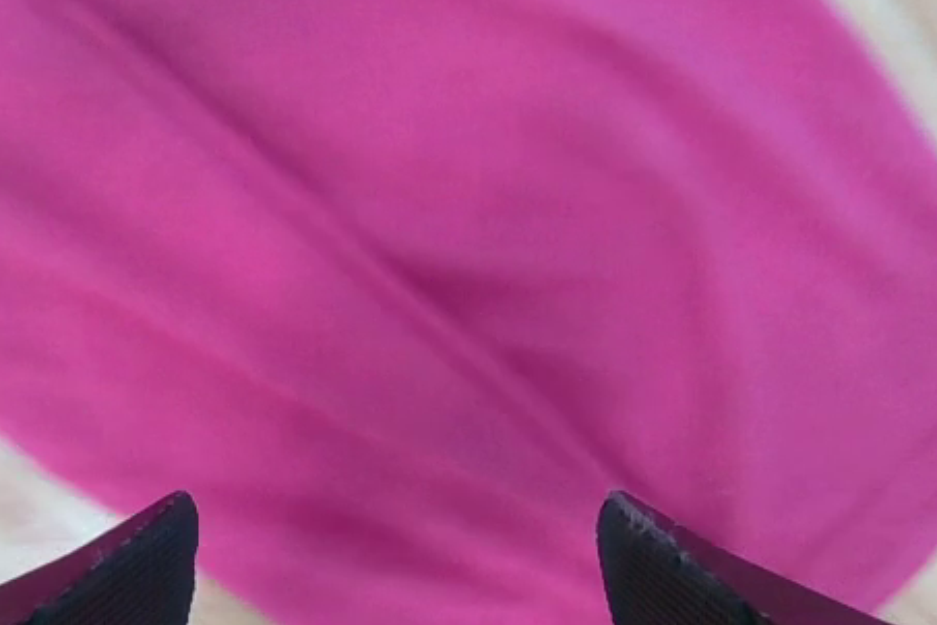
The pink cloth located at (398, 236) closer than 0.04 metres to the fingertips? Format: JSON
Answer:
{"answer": false}
